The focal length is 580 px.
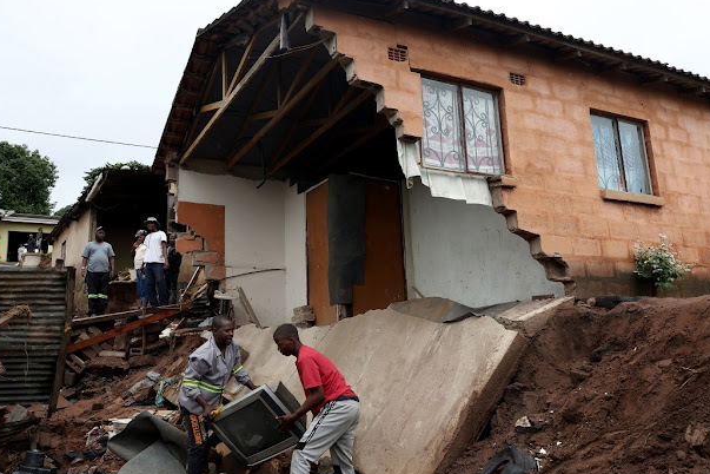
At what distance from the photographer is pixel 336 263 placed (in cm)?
1059

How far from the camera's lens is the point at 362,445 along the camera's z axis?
5.52 meters

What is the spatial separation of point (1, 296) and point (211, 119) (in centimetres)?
471

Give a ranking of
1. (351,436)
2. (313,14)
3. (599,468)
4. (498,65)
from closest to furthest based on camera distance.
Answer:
1. (599,468)
2. (351,436)
3. (313,14)
4. (498,65)

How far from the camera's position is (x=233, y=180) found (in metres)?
12.1

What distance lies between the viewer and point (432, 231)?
10023mm

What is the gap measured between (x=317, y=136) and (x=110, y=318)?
474 cm

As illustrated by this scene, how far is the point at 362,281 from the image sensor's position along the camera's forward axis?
1070 cm

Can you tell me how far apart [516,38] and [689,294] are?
4.27 m

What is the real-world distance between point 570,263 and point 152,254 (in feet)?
23.2

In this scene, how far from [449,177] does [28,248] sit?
80.0 feet

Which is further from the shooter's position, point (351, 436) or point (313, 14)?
point (313, 14)

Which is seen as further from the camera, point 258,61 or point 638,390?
point 258,61

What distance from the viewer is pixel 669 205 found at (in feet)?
28.5

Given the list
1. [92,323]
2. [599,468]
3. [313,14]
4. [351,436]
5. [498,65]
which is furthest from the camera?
[92,323]

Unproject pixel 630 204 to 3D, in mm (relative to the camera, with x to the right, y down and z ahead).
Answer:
(3825, -450, 8233)

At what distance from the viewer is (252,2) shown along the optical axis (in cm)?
714

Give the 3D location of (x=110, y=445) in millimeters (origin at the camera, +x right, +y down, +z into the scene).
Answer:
(-2471, 2096, 5816)

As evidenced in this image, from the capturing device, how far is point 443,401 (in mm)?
5213

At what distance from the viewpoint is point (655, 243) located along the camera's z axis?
8.21 meters

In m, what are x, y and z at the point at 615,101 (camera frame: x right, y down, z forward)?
(3.81, -1.98, 8.67)

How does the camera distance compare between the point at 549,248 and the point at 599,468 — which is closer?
the point at 599,468

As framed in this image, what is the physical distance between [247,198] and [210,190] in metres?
0.83
